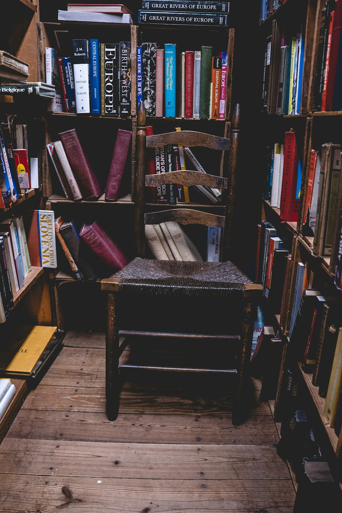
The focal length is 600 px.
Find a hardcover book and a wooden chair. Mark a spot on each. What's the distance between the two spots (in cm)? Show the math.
Hardcover book: pixel (81, 75), depth ~ 189.7 cm
Wooden chair: pixel (181, 271), depth ~ 182.6 cm
Offset across the image ~ 69.0 cm
Depth offset = 189.7 - 182.6 = 7.1 cm
Straight-line distance = sqrt(offset across the image**2 + depth offset**2) = sqrt(69.0**2 + 7.1**2) = 69.4 cm
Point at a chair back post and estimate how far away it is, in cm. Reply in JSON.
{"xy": [231, 182], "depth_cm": 187.7}
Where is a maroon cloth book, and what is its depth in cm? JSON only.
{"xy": [118, 164], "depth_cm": 196.0}
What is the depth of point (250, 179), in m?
2.188
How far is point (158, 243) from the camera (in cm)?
202.1
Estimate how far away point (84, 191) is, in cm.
198.8
